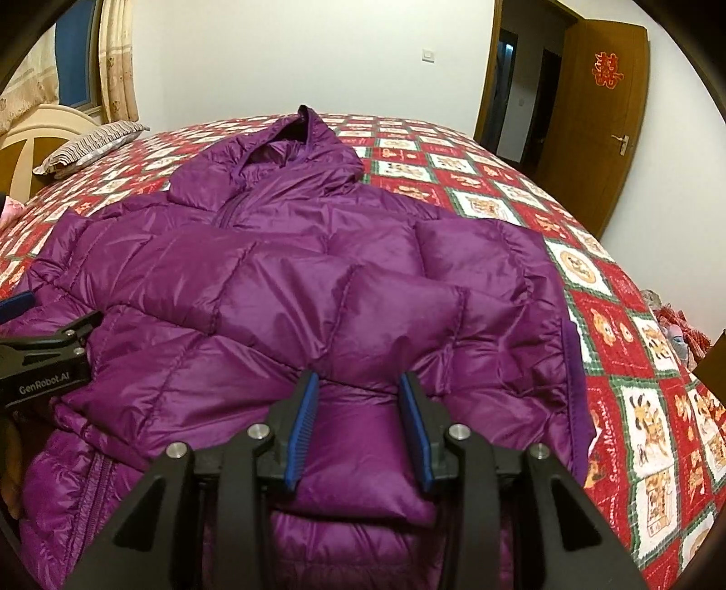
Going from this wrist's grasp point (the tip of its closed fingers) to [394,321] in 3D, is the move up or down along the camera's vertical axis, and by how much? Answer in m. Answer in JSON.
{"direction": "up", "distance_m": 0.031}

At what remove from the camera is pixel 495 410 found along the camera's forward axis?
0.316 feet

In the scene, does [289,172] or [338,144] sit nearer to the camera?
[289,172]

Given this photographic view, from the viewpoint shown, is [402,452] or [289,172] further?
[289,172]

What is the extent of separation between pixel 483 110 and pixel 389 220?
214.3 centimetres

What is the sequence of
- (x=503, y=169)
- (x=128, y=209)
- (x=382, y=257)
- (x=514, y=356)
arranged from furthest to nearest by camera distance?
(x=503, y=169)
(x=128, y=209)
(x=382, y=257)
(x=514, y=356)

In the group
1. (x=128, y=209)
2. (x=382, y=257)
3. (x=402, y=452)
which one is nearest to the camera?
(x=402, y=452)

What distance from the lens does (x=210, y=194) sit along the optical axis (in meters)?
0.217

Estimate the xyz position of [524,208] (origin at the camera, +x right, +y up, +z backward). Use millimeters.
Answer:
(236, 140, -317)

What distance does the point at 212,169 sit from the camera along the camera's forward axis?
9.70 inches

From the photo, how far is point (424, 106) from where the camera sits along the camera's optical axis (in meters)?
1.532

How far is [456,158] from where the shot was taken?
460 millimetres

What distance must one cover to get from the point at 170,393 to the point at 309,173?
0.733 ft

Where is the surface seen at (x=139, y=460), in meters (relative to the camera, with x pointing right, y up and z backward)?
(-0.085, -0.059, -0.073)

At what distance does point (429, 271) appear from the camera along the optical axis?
150 mm

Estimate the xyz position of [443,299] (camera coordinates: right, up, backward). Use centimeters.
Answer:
(4.2, 0.5, -12.7)

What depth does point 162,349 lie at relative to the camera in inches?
4.24

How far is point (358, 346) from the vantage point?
0.120 meters

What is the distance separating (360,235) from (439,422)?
0.423 feet

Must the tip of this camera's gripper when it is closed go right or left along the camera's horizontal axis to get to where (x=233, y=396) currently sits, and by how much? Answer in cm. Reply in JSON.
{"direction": "left", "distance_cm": 4.9}

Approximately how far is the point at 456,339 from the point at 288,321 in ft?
0.256

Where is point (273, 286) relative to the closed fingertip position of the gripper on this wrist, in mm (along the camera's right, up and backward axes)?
(-41, 48, -4)

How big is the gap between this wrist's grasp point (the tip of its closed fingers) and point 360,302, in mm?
40

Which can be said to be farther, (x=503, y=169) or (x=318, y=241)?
(x=503, y=169)

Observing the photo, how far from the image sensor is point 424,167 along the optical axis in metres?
0.390

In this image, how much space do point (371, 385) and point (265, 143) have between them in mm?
337
